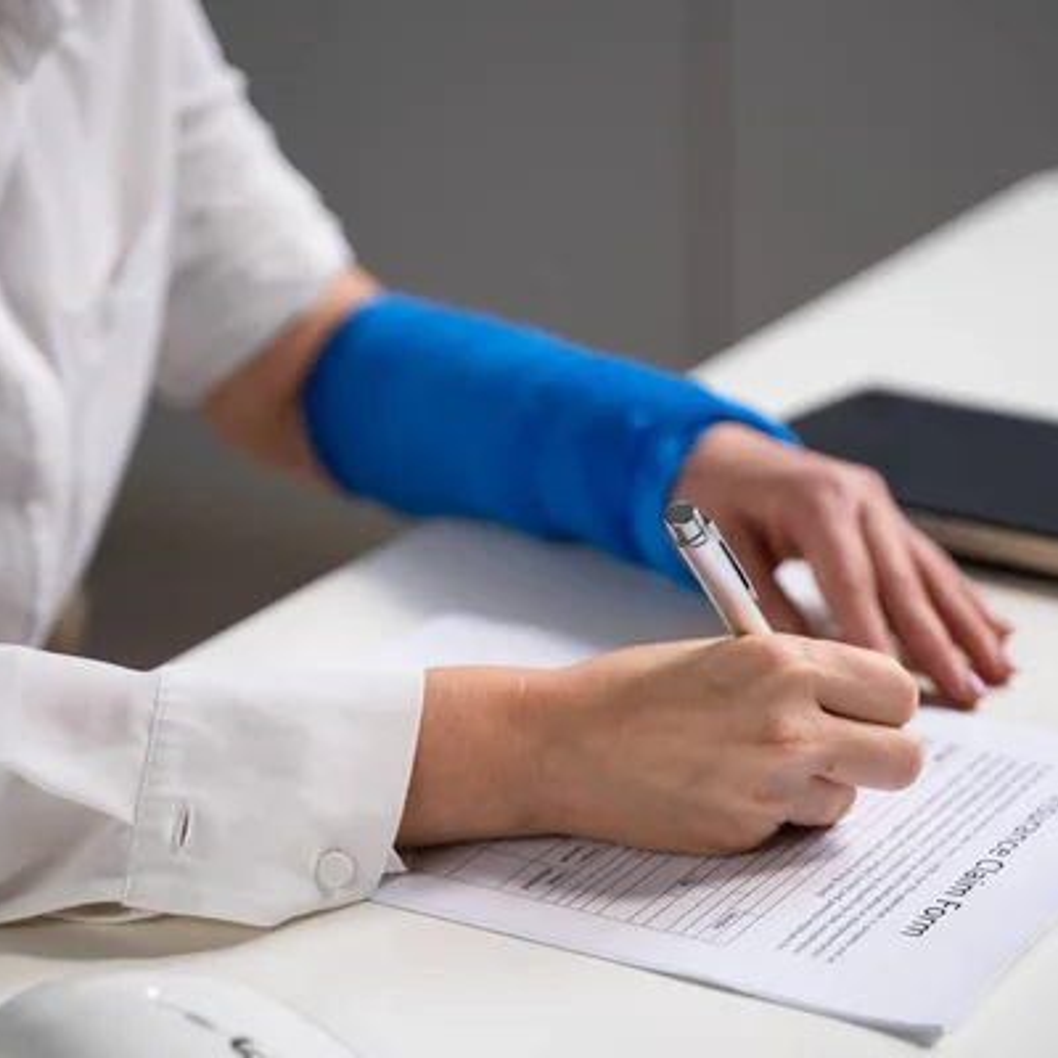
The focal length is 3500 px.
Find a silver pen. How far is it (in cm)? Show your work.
Location: (715, 569)
Endpoints: (673, 503), (757, 633)
Size in pixels = √((757 − 673)² + (633 − 503)²) = 155 px
True size ≈ 4.4 cm
Distance = focal length × true size / size in pixels = 3500 × 4.4 / 155 = 99.4 cm
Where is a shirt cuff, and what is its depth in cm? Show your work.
Location: (271, 792)
Endpoints: (125, 884), (419, 707)
Size in pixels = √((419 − 125)² + (884 − 707)²) = 343 px
True size ≈ 9.6 cm
Distance = focal length × true size / size in pixels = 3500 × 9.6 / 343 = 98.0 cm
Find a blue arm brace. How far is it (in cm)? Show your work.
Location: (506, 427)
Endpoints: (310, 379), (792, 437)
Size in pixels = √((792 − 310)² + (437 − 379)²) = 485 px
True size ≈ 17.6 cm
Distance = focal length × true size / size in pixels = 3500 × 17.6 / 485 = 127.0 cm
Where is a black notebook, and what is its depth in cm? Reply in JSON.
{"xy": [1056, 490], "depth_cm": 121.5}
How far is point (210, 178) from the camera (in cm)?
135.2
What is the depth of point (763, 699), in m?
0.99
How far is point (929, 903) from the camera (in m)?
0.96
